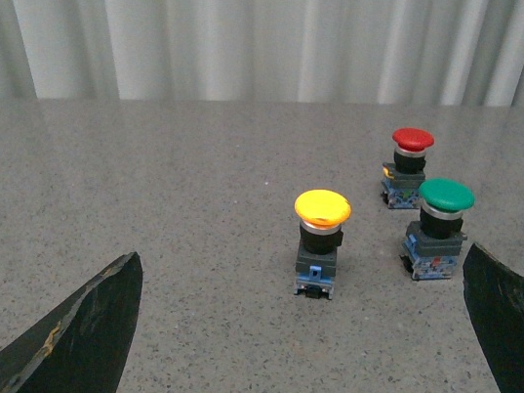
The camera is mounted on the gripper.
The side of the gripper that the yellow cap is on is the right.
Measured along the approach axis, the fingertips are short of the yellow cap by 141 mm.
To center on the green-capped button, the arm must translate right.
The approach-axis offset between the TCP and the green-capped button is 157 mm.
